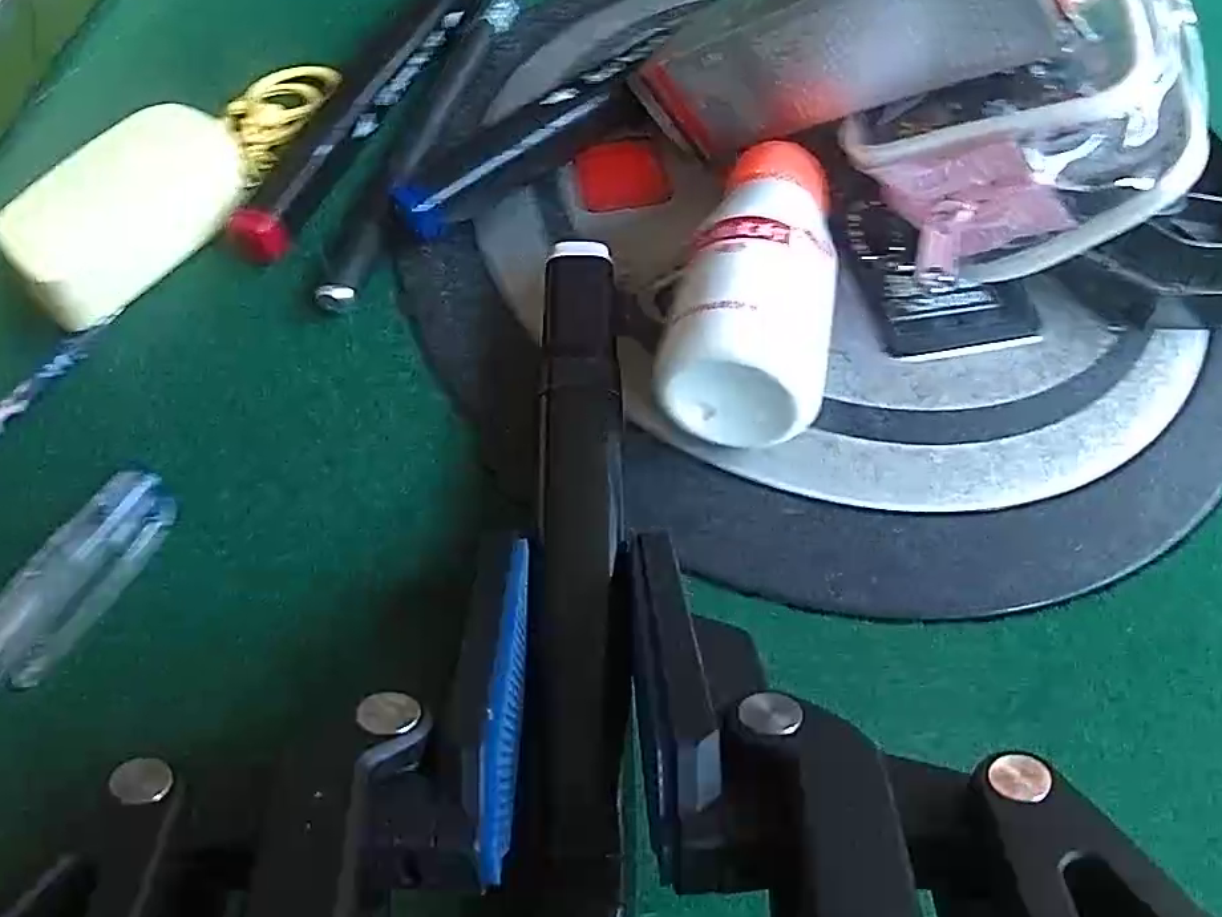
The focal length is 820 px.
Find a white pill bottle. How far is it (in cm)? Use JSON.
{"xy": [745, 346], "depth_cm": 12.7}
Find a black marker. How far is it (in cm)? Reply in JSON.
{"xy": [310, 165], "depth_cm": 18.5}
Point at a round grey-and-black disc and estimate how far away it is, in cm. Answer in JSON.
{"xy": [1040, 465], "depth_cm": 14.0}
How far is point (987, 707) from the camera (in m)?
0.113
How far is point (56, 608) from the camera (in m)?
0.123
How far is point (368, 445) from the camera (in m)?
0.151
